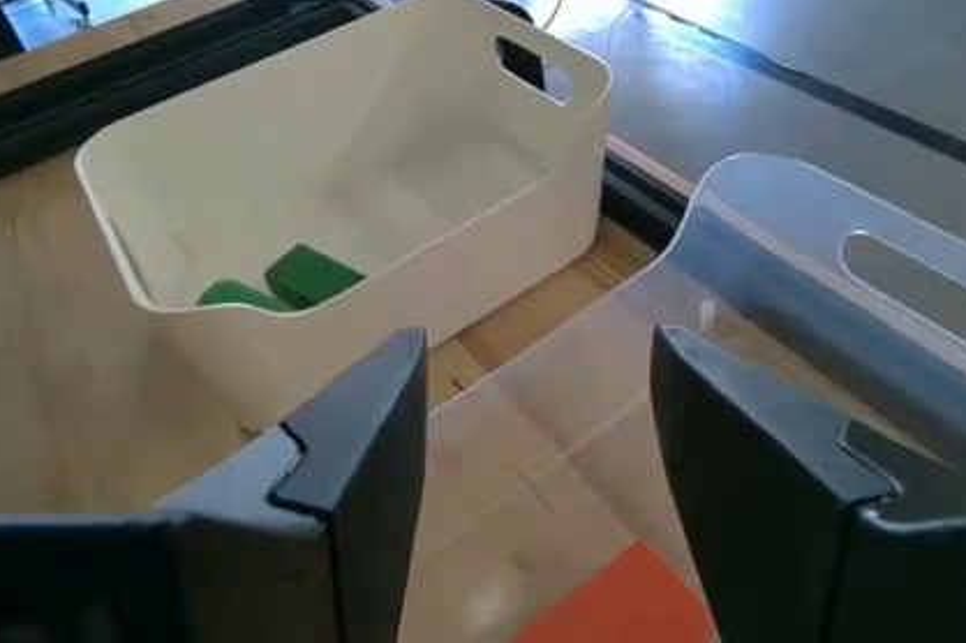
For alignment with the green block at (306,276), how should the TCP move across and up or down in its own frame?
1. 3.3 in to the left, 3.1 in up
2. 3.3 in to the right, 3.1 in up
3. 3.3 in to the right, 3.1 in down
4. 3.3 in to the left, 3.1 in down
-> 4. 3.3 in to the left, 3.1 in down
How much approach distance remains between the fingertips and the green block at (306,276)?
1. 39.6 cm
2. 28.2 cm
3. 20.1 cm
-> 3. 20.1 cm
